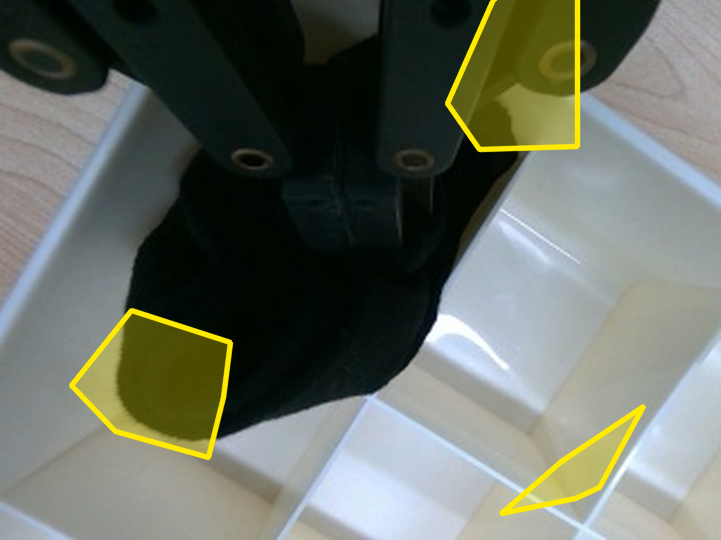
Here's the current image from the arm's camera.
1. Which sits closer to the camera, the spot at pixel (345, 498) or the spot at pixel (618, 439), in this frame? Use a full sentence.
Between the spot at pixel (618, 439) and the spot at pixel (345, 498), the nearer to the camera turns out to be the spot at pixel (618, 439).
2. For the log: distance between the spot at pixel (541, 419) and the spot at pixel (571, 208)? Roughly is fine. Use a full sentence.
The Euclidean distance from the spot at pixel (541, 419) to the spot at pixel (571, 208) measures 67 mm.
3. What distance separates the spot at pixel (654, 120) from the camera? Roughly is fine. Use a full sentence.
Relative to the camera, the spot at pixel (654, 120) sits at a depth of 142 mm.
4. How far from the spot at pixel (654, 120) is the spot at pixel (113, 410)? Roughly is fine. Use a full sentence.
The distance separating the spot at pixel (113, 410) and the spot at pixel (654, 120) is roughly 186 mm.
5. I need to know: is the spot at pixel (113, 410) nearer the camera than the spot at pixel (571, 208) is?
No
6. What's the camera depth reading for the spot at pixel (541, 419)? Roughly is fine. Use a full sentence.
The camera is separated from the spot at pixel (541, 419) by 148 mm.
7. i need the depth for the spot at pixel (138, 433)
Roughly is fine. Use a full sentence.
The depth of the spot at pixel (138, 433) is 154 mm.
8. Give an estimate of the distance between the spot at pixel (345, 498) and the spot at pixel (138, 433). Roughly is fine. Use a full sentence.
In the real scene, the spot at pixel (345, 498) and the spot at pixel (138, 433) are separated by 66 mm, point to point.
